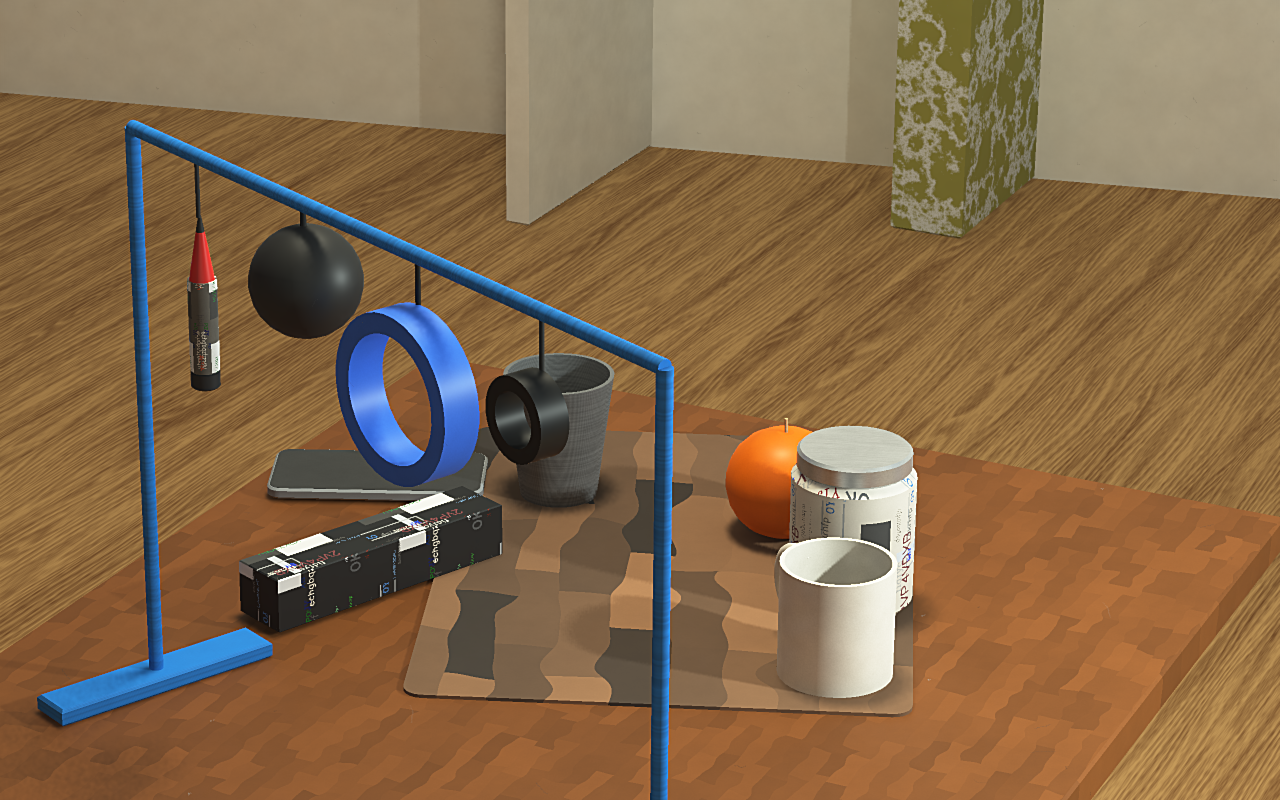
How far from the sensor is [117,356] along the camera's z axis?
188.92 inches

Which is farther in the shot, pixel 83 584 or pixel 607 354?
pixel 607 354

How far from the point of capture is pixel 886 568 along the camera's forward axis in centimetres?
236.4

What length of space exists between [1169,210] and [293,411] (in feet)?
4.805

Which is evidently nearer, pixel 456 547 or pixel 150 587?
pixel 150 587

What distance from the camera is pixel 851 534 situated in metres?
2.412

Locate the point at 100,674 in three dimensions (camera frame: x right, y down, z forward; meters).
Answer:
(-0.351, 0.178, 2.368)

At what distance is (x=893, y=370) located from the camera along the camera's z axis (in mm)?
4781

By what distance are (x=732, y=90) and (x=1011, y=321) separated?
2.640ft

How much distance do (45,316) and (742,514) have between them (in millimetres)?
2547

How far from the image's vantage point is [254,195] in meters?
5.401

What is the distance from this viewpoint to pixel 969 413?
15.247ft

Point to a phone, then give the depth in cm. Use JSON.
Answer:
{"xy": [357, 477], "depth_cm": 264.1}

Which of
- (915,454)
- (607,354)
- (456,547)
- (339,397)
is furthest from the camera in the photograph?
(607,354)

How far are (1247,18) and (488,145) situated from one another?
117.3 centimetres

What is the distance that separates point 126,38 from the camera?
5.768 metres

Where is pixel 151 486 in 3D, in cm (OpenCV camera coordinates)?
(-30.8, 5.5, 229.9)

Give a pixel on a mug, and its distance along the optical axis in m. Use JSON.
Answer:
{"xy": [835, 616], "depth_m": 2.320}

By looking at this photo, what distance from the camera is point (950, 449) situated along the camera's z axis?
14.888 feet
